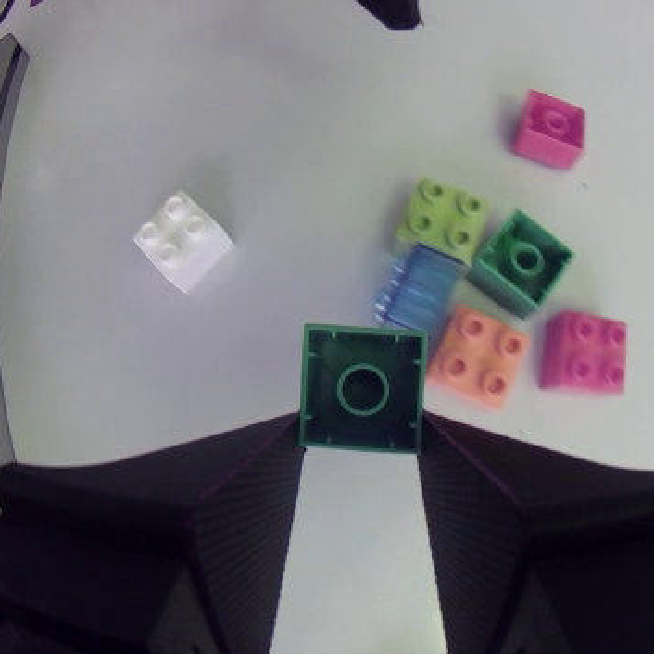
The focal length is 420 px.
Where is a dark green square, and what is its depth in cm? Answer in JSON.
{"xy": [364, 362], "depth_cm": 10.8}
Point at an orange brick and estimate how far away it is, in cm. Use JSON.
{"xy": [482, 345], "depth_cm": 15.0}
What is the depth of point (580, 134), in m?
0.174
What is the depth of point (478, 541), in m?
0.061
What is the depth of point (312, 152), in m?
0.195
